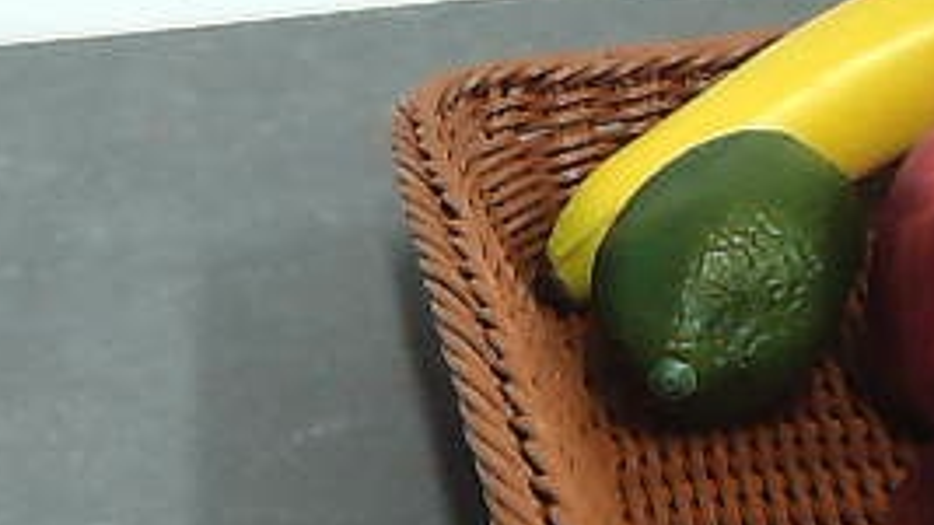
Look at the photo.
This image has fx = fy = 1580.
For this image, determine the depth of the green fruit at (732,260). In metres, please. 0.340 metres
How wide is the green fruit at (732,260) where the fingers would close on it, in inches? 2.1 inches
